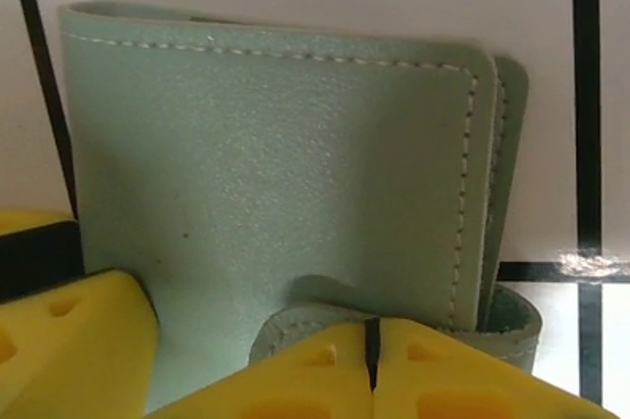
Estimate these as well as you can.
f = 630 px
<question>Please estimate the fingertips' distance from the sage-green bifold card holder at pixel (270, 169). [millimeters] A rough figure will do. Format: JSON</question>
<answer>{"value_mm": 32}</answer>
